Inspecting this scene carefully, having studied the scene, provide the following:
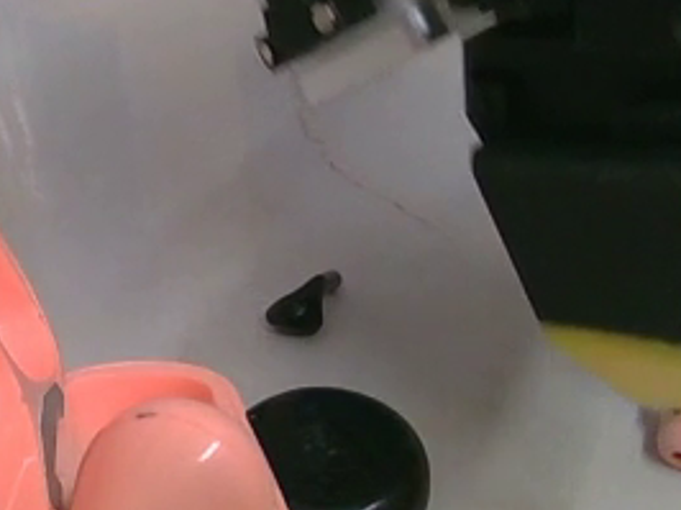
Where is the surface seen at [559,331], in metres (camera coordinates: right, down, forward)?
(0.041, 0.015, 0.201)

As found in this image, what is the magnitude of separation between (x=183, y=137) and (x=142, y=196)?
0.047m

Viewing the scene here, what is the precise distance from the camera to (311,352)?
0.293 m

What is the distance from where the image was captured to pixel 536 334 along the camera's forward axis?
0.987ft

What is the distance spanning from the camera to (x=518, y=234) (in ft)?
0.643

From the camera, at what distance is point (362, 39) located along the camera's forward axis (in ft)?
0.743

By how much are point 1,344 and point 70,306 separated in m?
0.232

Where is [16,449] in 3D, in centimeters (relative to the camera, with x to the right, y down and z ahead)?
(-2.5, 1.5, 7.5)

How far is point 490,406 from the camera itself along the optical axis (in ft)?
0.903

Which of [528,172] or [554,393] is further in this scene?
[554,393]

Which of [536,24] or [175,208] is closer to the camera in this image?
[536,24]

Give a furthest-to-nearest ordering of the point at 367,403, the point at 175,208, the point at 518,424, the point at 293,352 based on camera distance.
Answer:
the point at 175,208, the point at 293,352, the point at 518,424, the point at 367,403

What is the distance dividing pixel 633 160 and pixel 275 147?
0.227 m

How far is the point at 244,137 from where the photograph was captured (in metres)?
0.403

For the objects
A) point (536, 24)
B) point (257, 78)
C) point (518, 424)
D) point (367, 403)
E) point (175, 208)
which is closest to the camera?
point (536, 24)

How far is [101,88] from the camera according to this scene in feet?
1.461

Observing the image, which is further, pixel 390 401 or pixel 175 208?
pixel 175 208

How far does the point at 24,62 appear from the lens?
0.470 m

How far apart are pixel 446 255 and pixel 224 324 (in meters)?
0.078

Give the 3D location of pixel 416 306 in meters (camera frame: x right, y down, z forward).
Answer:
(0.022, 0.015, 0.311)

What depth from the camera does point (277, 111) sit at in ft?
1.383

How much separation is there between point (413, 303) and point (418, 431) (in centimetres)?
5.5
